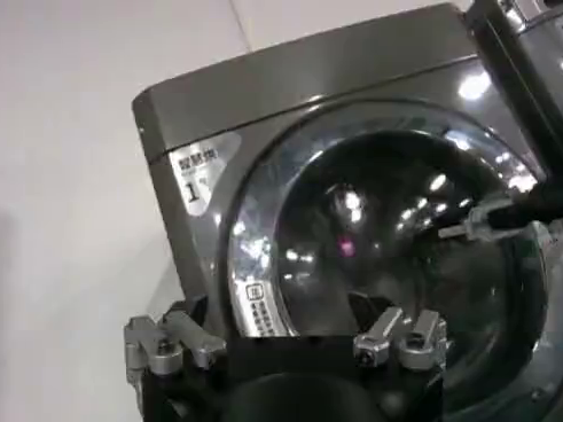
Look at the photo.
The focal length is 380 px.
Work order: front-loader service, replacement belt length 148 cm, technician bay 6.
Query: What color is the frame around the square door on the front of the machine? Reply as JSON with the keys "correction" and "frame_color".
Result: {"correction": "The door is round, not square.", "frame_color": "shiny silver-grey"}
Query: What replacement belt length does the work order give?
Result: 148 cm
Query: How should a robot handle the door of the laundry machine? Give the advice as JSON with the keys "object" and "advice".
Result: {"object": "laundry machine door", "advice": "Pull gently at the edge of the door, let it swing on its hinge, and avoid hitting or scratching the glass with the metal fingers."}
Query: Report the point-to-point distance between the dryer door seen at column 378, row 172 and the spot at pixel column 142, row 235. Answer in millimetres. Roughly is fine.
Result: 960
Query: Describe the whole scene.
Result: A dark grey front-loading laundry machine with a round glass door appears tilted in the view, next to a plain white surface on the left. Metal and black gripper parts show at the bottom, and another black and metal robot part reaches in from the right. Bright reflections and a small pink spot show on the dark glass.
